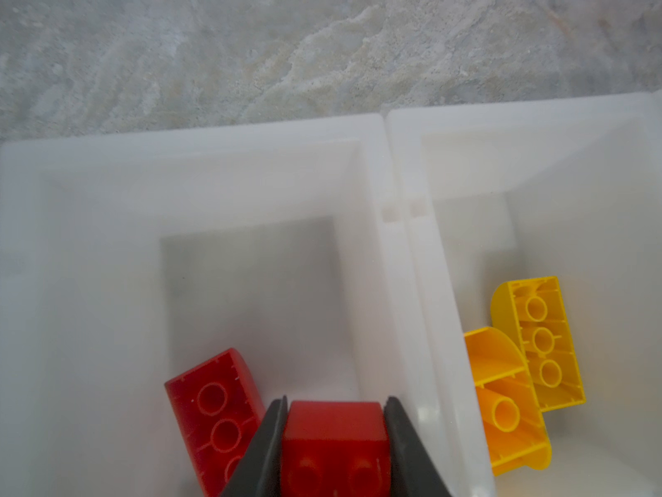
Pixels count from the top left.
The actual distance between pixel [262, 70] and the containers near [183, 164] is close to 5.0 in.
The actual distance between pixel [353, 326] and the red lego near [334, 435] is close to 3.4 in.
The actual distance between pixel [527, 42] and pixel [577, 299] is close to 7.6 in.
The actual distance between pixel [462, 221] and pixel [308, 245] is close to 4.0 in.
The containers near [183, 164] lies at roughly 3.7 in from the camera.
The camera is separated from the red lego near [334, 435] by 3.0 in.
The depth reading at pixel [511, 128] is 4.3 in.
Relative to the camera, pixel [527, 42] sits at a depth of 8.7 in.
